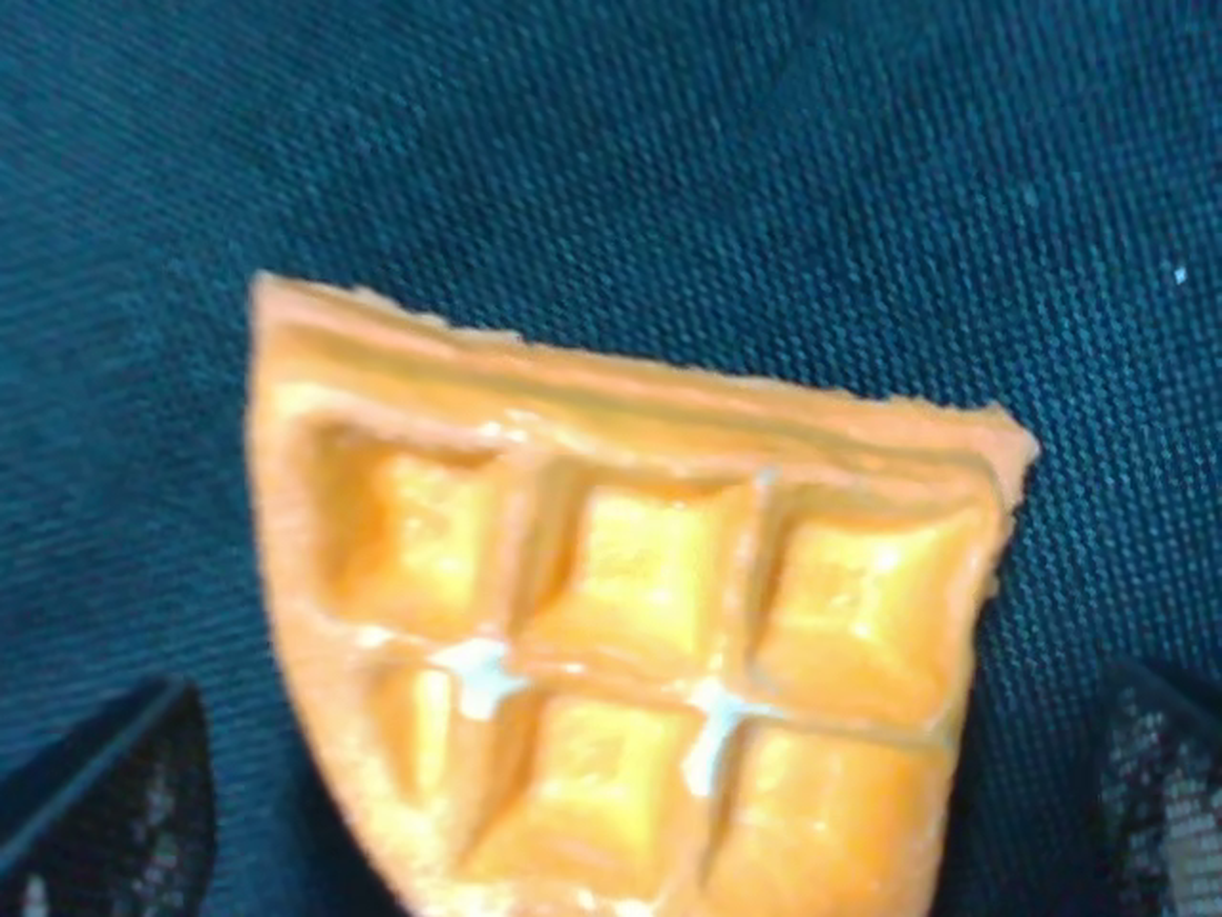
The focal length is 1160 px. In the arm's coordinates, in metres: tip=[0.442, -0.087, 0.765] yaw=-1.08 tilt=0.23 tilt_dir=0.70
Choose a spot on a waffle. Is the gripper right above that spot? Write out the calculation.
Waffle: pixel (621, 621)
Where the gripper would land: (639, 750)
Error right in the picture: about -0.002 m
Error up in the picture: about 0.015 m
Picture right, in the arm's axes = (cos(yaw), sin(yaw)) = (cos(-1.08), sin(-1.08)) = (0.471, -0.882)
Picture up, in the arm's axes = (-sin(yaw), cos(yaw)) = (0.882, 0.471)
Move = error right * picture right + error up * picture up = -0.002 * (0.471, -0.882) + 0.015 * (0.882, 0.471) = (0.012, 0.009) m
Target = tip + move = (0.442, -0.087) + (0.012, 0.009) = (0.454, -0.078) m
Distance to move = sqrt(0.012^2 + 0.009^2) = 0.015 m
Lined up (within 0.02 m)? 0.015 < 0.02, so yes
